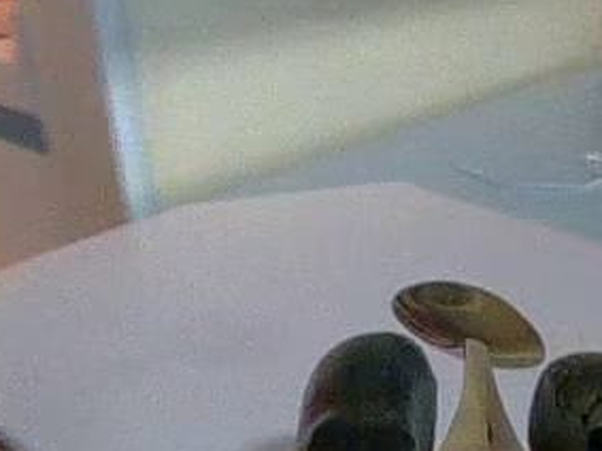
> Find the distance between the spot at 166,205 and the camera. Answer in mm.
roughly 558mm
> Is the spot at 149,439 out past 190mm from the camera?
yep
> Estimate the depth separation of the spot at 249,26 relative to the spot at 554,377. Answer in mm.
roughly 482mm
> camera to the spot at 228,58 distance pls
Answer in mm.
roughly 563mm
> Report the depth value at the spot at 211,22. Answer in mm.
roughly 549mm
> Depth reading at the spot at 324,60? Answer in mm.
roughly 617mm
